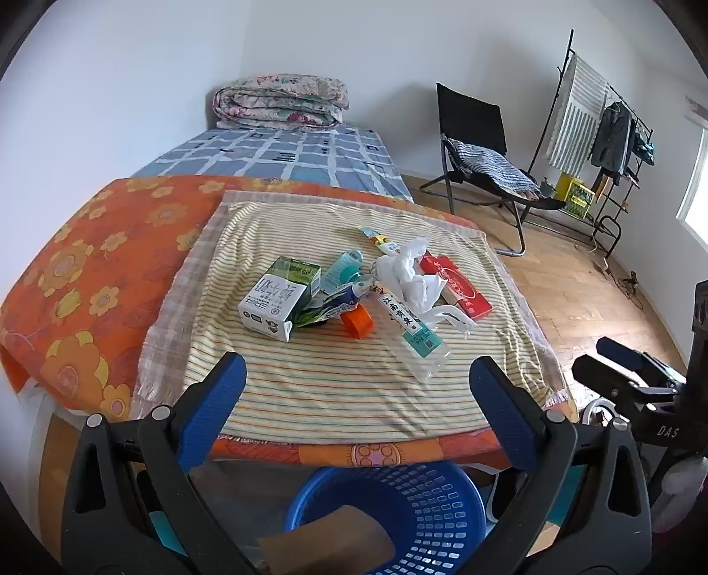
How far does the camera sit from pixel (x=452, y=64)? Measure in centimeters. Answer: 136.7
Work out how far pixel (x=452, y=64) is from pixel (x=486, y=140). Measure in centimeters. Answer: 62.2
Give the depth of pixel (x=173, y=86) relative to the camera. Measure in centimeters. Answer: 72.9
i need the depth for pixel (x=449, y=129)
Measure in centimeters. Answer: 139.6
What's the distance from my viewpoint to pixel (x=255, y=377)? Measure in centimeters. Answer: 27.7
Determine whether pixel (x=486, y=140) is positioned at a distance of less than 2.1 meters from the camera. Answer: yes
